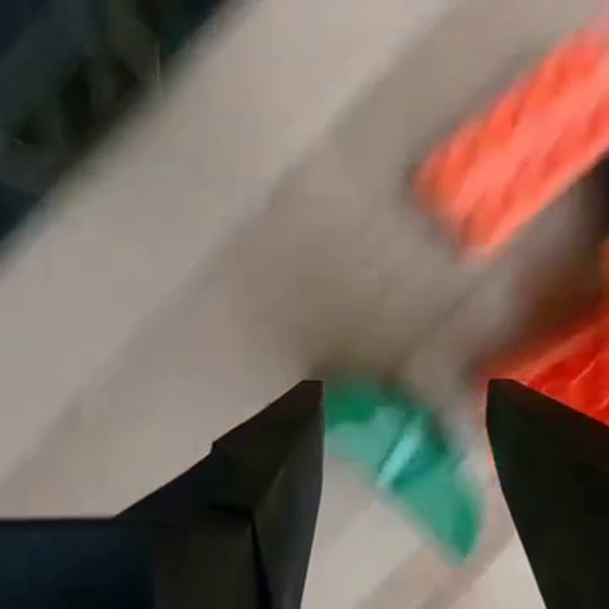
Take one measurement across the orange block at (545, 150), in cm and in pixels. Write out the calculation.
Physical size ≈ 3.2 cm
Opposite edges: (501, 98), (573, 182)
Size in pixels = √((573 - 501)² + (182 - 98)²) = 111 px
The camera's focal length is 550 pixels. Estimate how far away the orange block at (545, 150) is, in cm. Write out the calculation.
Depth = focal length × physical size / size in pixels = 550 × 3.2 / 111 = 15.9 cm
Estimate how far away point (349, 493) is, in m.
0.18
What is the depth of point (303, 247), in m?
0.17
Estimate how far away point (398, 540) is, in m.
0.18
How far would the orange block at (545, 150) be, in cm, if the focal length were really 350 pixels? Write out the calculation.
Depth = focal length × physical size / size in pixels = 350 × 3.2 / 111 = 10.1 cm
